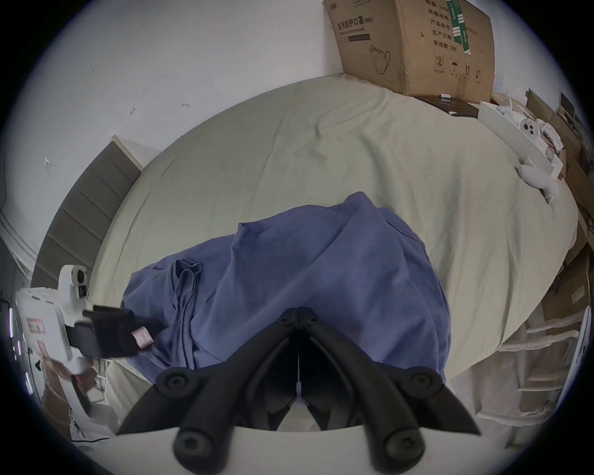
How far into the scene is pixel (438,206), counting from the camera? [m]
About 0.161 m
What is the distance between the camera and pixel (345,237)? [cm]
About 16.4 cm
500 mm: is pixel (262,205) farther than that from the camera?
No
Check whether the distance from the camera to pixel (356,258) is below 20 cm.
Yes
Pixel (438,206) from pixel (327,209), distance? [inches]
About 5.4 in
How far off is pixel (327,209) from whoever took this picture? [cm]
About 19.1 cm
